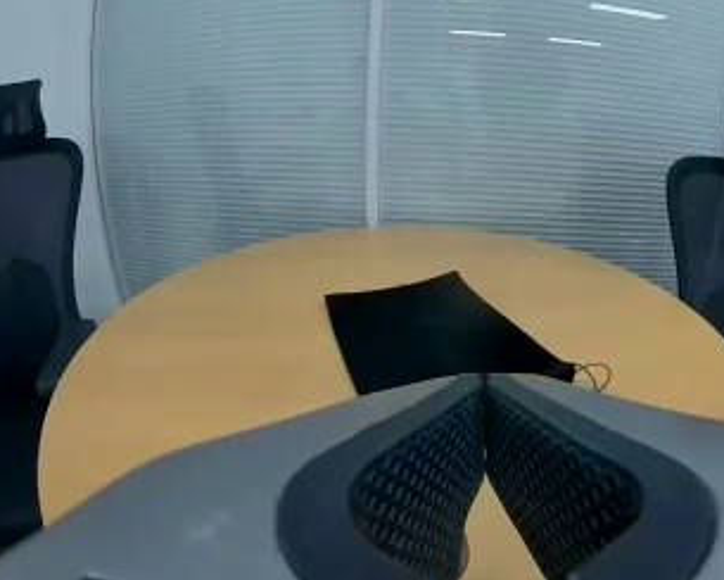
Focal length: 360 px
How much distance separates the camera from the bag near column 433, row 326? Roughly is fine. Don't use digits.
Twenty-one inches
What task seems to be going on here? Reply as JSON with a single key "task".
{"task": "reaching for or handling the item on the table"}
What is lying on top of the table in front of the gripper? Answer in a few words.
A black drawstring bag
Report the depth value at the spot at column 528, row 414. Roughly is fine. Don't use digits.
Three inches
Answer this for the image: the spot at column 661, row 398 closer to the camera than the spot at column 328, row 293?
Yes
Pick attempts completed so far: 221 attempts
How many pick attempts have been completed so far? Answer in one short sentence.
So far, 221 pick attempts have been completed.
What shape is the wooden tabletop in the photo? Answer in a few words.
Round or oval
